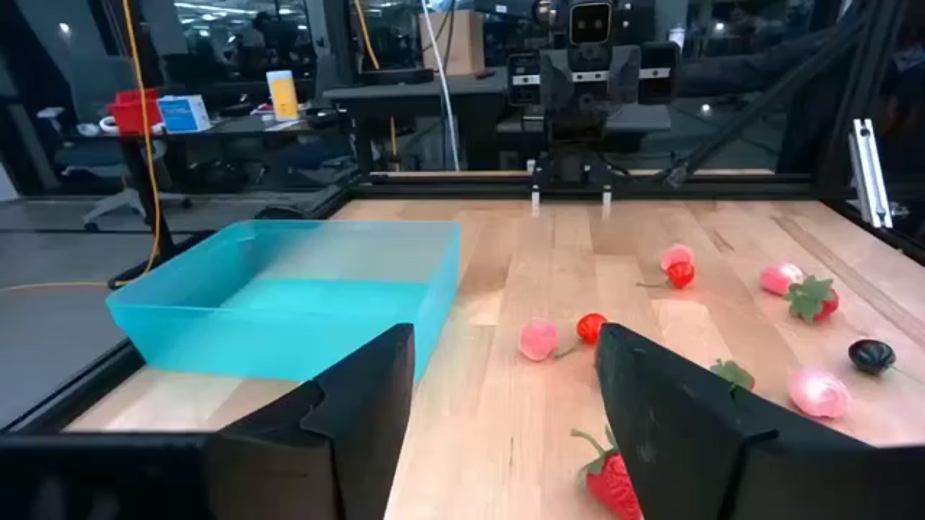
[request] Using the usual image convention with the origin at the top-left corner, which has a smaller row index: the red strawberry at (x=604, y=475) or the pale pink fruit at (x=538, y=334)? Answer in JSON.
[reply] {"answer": "the pale pink fruit"}
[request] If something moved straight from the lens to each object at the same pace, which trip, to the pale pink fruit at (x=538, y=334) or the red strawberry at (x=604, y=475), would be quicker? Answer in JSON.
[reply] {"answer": "the red strawberry"}
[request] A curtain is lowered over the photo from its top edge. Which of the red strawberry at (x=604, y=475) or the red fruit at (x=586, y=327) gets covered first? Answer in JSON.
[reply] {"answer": "the red fruit"}
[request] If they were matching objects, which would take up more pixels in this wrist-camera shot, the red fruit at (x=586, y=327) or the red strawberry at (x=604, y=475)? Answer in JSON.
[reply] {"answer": "the red strawberry"}
